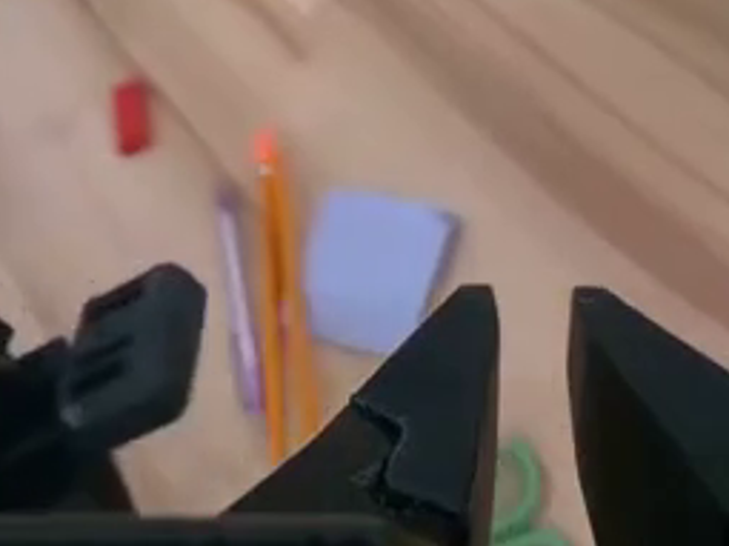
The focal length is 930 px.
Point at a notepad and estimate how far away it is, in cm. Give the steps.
Position in the image: (381, 238)
Opposite edges: (345, 344), (394, 198)
Size in pixels = sqrt((394 - 345)**2 + (344 - 198)**2) = 154 px
Physical size ~ 7.5 cm
Distance = focal length * physical size / size in pixels = 930 * 7.5 / 154 = 45.3 cm
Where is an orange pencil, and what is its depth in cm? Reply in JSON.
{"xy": [267, 141], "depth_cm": 51.3}
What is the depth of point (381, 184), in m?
0.482
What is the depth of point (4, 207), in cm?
57.4
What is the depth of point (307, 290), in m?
0.465
